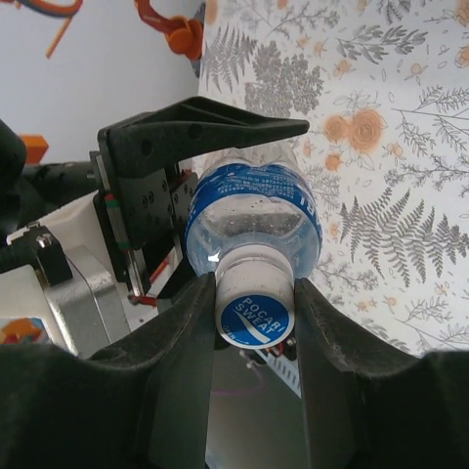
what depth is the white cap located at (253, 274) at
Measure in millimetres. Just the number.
139
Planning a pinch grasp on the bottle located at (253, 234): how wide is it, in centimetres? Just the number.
6.5
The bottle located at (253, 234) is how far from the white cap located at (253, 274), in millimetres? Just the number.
32
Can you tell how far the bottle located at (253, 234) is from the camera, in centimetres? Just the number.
16.8
